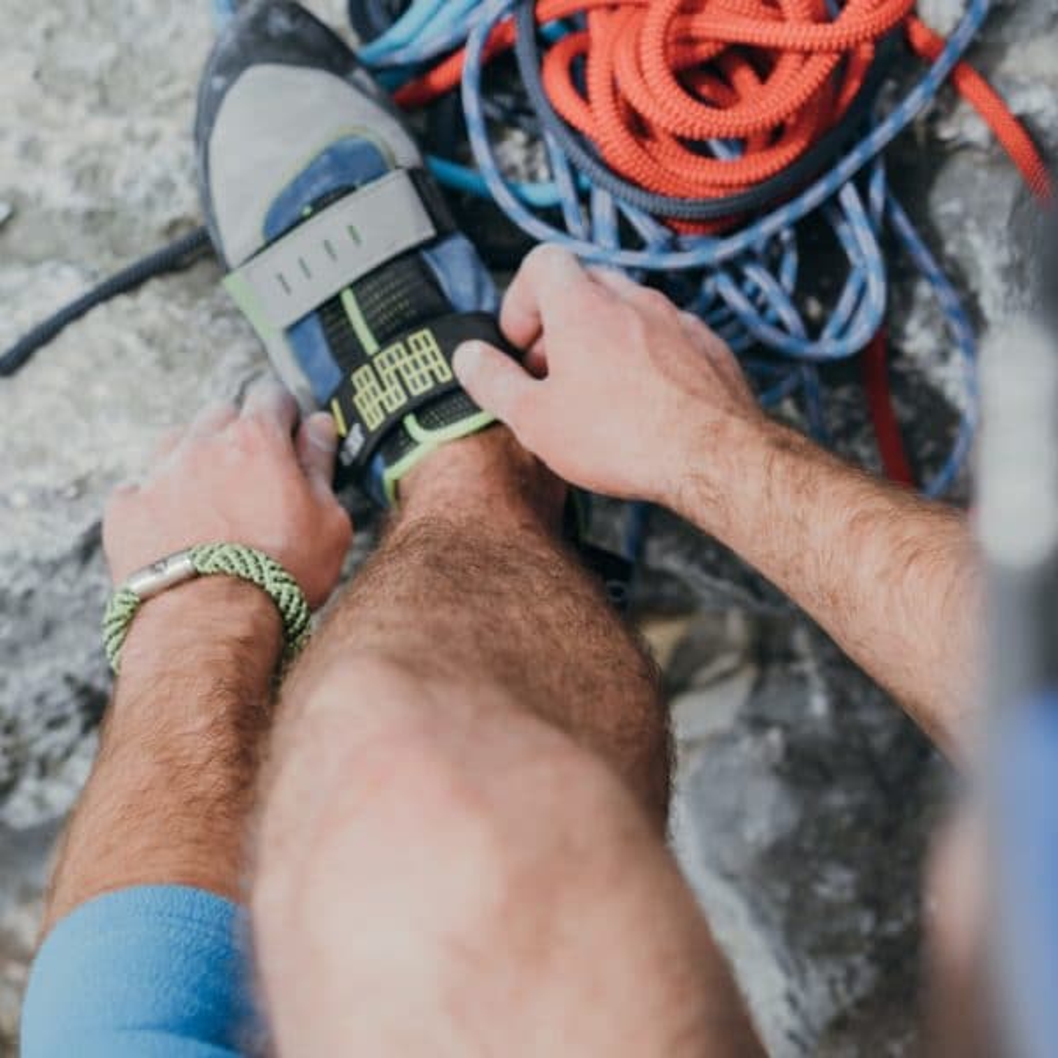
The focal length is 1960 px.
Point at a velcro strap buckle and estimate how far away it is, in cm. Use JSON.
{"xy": [332, 253], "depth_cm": 78.2}
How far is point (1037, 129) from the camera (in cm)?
80.2
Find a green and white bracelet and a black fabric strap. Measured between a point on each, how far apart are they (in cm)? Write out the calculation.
Green and white bracelet: pixel (208, 568), depth ≈ 73.6 cm
Black fabric strap: pixel (402, 379), depth ≈ 75.8 cm
Difference in the image plane ≈ 10.2 cm
Depth difference = 75.8 - 73.6 = 2.2 cm
Straight-line distance = √(difference in the image plane² + depth difference²) = √(10.2² + 2.2²) = 10.4 cm
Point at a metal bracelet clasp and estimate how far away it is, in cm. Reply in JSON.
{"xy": [163, 575], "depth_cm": 73.7}
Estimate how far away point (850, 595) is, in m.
0.652
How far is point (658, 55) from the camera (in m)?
0.735
